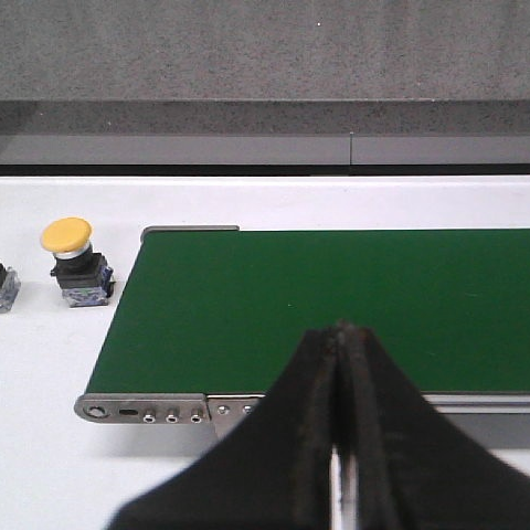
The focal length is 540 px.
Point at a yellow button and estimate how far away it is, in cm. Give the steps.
Position in the image: (69, 234)
Opposite edges: (42, 235), (89, 235)
Apparent size = 89 − 42 = 47 px
Actual size ≈ 3.6 cm
Depth = focal length × actual size / apparent size = 540 × 3.6 / 47 = 41.4 cm
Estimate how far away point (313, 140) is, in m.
0.582
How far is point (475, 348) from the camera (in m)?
0.356
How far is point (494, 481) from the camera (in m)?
0.065
